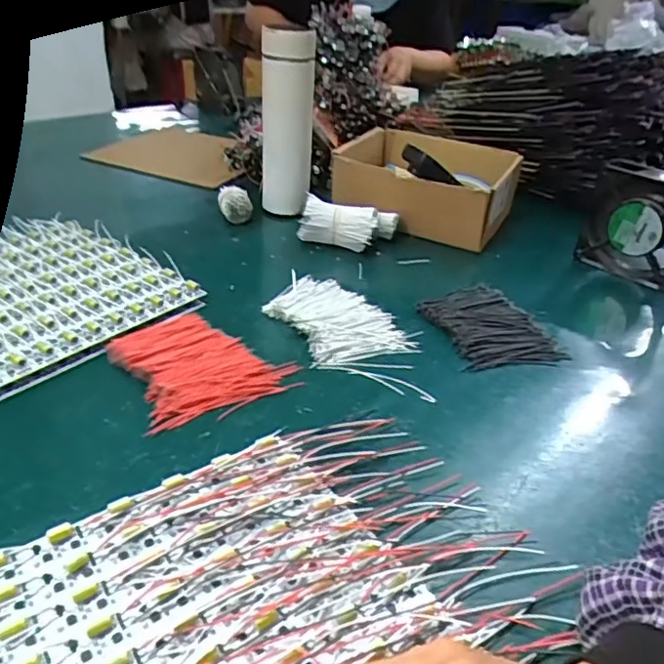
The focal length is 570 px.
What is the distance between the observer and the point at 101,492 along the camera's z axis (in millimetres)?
368

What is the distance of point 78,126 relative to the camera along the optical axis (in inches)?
48.33

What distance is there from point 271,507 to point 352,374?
167mm

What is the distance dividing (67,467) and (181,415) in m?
0.085

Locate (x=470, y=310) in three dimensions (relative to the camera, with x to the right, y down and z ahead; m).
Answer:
(0.139, -0.022, 0.578)

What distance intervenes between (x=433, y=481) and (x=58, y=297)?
389 millimetres

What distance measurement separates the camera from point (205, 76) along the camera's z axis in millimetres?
1391

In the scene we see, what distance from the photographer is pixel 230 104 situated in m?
1.367

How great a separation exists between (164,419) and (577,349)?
1.247 ft

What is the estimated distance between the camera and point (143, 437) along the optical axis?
0.416m

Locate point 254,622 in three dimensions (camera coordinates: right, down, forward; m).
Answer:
(-0.040, 0.150, 0.295)

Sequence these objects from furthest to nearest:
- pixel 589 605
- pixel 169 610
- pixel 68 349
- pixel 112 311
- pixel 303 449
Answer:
pixel 112 311
pixel 68 349
pixel 303 449
pixel 169 610
pixel 589 605

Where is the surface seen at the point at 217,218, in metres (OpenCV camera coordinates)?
(-0.157, -0.156, 0.786)

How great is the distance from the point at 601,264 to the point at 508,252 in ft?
0.359

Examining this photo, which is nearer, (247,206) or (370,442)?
(370,442)

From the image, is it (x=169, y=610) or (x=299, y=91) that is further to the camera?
(x=299, y=91)

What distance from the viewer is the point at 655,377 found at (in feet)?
1.662

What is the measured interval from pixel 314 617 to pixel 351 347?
0.866 ft

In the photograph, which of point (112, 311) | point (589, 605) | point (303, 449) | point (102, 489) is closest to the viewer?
point (589, 605)

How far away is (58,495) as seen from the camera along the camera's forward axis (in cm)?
36.3

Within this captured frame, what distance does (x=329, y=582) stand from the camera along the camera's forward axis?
315mm

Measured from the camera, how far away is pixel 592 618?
26.8 centimetres

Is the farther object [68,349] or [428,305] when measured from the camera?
[428,305]
